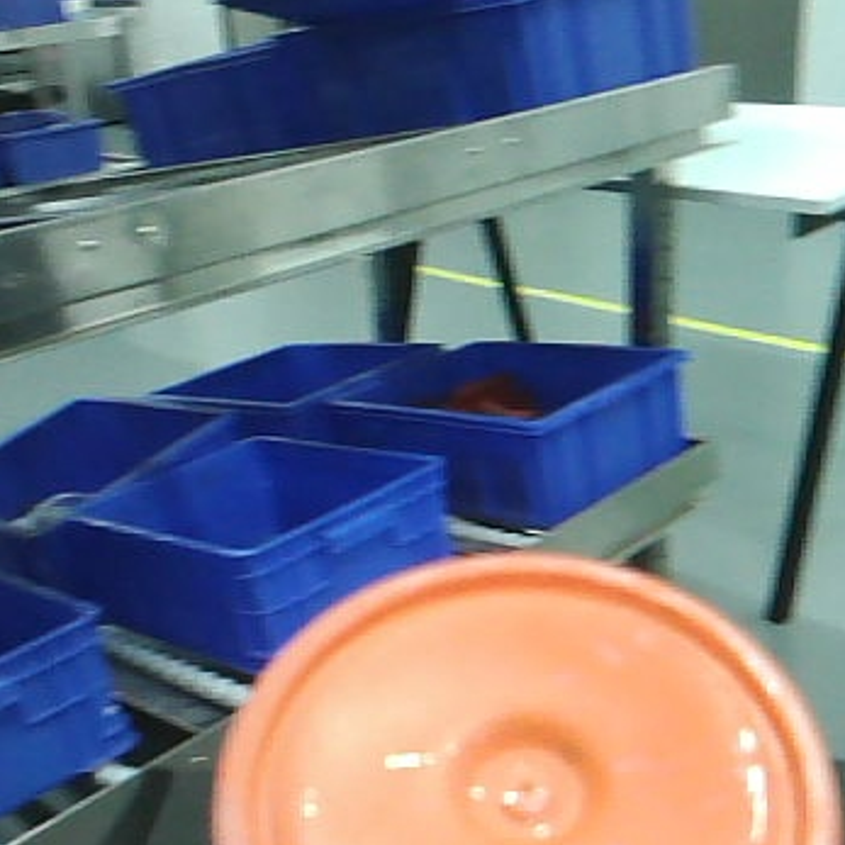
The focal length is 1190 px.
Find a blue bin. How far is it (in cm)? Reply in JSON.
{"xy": [522, 473], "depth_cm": 154.8}
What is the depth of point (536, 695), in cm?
9.6
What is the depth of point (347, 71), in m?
1.36
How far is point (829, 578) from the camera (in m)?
2.62
